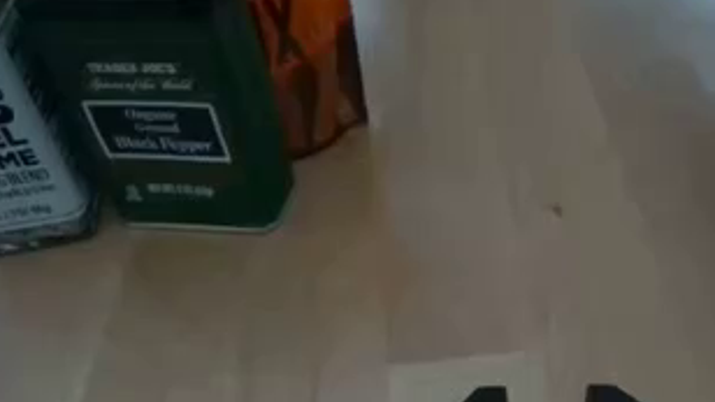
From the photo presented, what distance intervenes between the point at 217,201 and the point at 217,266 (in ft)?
0.071

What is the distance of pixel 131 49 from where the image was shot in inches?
9.03

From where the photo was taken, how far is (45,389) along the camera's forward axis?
228 mm

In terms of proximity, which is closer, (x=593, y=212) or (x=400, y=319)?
(x=400, y=319)

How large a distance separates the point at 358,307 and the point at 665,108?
153 mm

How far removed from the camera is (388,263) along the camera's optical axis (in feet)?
0.808

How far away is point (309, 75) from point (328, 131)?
0.024 meters

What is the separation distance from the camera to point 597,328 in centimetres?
21.1

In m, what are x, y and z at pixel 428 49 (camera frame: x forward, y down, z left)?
(0.352, -0.068, -0.034)

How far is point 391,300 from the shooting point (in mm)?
233

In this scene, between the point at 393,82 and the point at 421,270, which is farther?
the point at 393,82

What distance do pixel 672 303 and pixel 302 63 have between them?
0.154m

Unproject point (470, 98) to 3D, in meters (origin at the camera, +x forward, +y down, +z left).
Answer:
(0.315, -0.042, -0.047)

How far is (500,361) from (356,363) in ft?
0.136

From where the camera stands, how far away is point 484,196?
26.5 cm

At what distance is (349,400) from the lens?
8.12 inches

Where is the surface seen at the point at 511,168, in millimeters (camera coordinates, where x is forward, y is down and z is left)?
(275, -12, -57)

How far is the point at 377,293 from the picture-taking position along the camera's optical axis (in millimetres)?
237

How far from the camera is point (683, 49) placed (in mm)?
323

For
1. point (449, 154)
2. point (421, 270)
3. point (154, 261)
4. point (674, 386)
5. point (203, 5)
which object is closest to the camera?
point (674, 386)

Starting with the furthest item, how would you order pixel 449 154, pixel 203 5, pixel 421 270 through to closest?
1. pixel 449 154
2. pixel 421 270
3. pixel 203 5

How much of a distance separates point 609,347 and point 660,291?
0.028 meters
